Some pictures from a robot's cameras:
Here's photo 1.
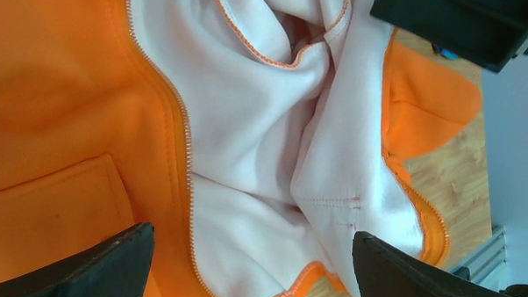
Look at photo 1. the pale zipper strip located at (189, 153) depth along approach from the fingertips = 5.5 cm
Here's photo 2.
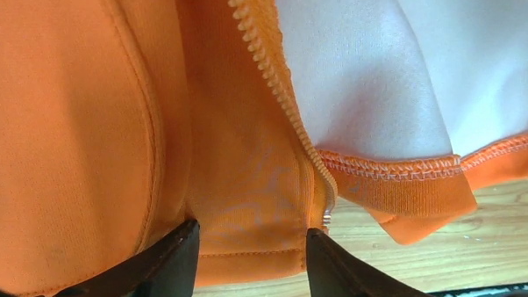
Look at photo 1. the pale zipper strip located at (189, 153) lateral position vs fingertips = left: 3.6 cm
